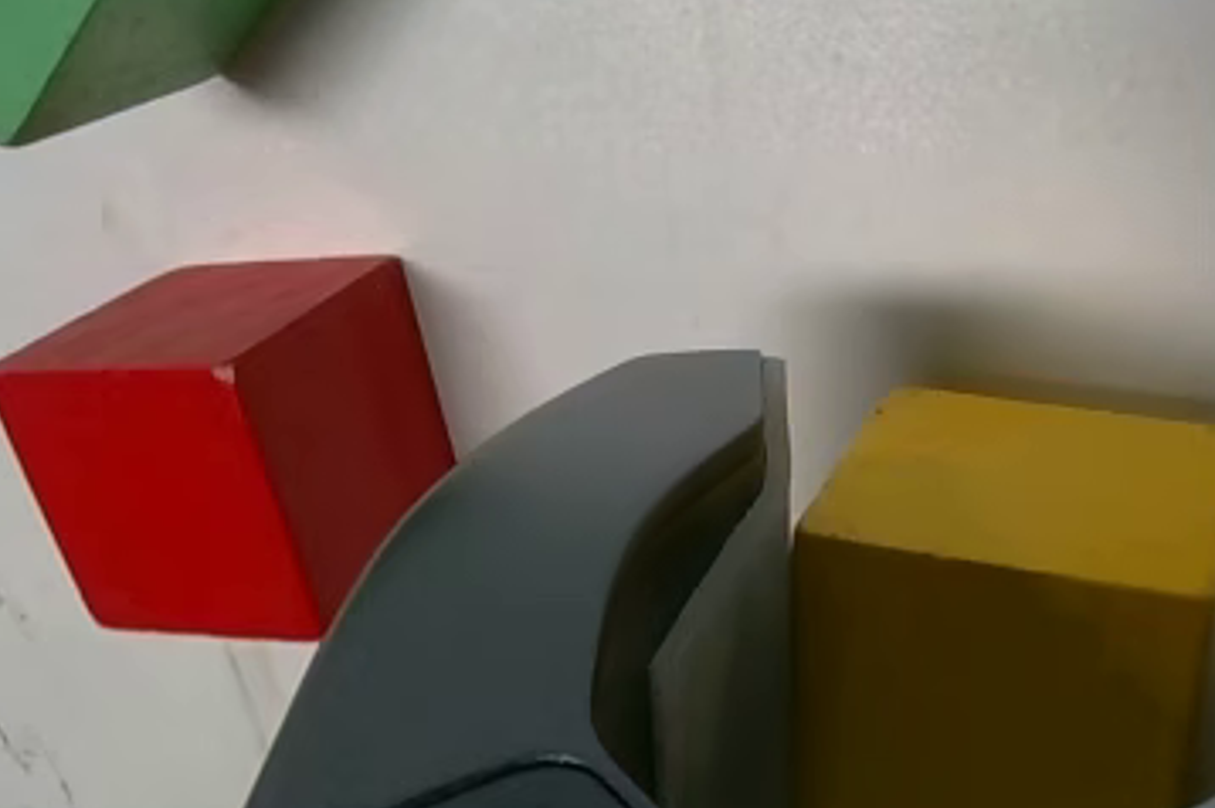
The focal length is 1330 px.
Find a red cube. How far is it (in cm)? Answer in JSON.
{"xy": [222, 432], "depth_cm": 16.3}
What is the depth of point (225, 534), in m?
0.171
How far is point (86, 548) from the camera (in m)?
0.179
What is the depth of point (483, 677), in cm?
8.3
